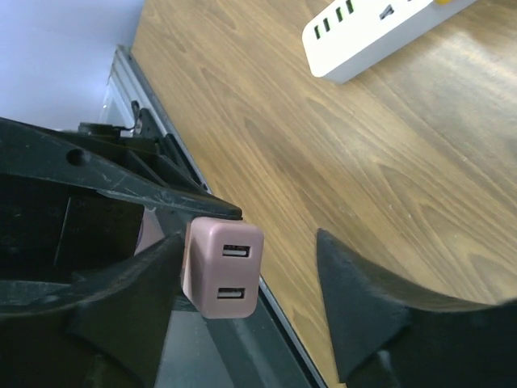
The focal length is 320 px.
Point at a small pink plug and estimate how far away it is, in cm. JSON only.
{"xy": [223, 248], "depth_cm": 13.3}
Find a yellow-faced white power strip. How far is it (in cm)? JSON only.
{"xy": [354, 32], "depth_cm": 23.4}
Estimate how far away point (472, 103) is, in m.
0.208
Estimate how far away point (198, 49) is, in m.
0.437
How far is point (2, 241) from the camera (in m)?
0.149
